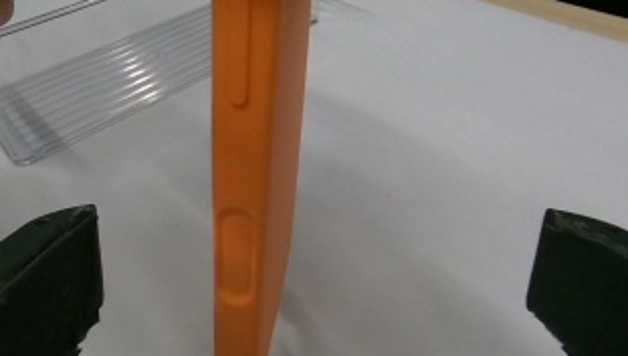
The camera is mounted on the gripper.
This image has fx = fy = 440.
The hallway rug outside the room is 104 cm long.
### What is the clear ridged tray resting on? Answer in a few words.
A white surface

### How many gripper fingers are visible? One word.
Two

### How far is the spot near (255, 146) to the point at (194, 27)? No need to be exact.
Close to 30 cm.

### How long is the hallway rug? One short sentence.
The hallway rug is 104 cm long.

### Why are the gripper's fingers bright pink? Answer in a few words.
They're dark, not pink.

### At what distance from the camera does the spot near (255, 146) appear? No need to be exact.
Estimated at 8 cm.

